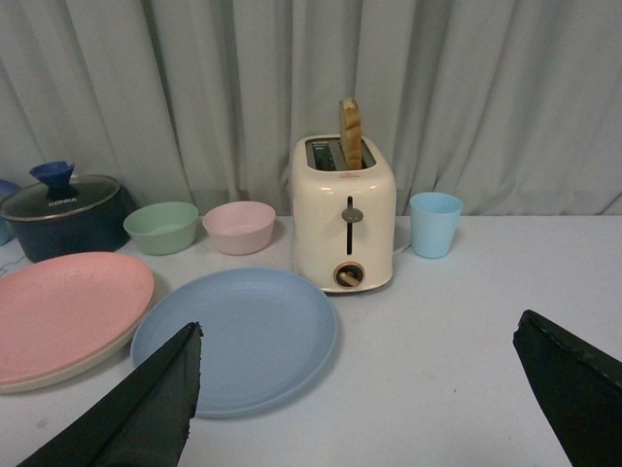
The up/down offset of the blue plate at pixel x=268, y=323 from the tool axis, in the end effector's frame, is 257 millimetres down.
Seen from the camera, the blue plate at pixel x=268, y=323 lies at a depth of 473 millimetres.
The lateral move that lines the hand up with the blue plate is 61 millimetres left.
